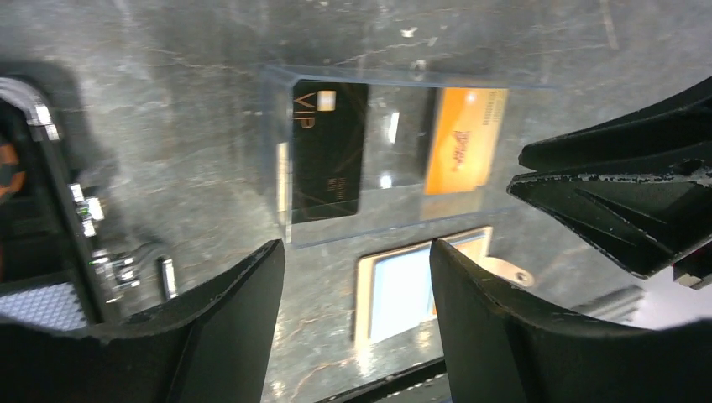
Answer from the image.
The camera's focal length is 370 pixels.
If this photo were cropped to just its right half, would most of the orange-yellow credit card at <468, 121> survive the crop?
Answer:
yes
A tool is carried from the orange-yellow credit card at <468, 121> straight over to the black VIP card at <330, 104>. Does it head left or right in the picture?
Answer:
left
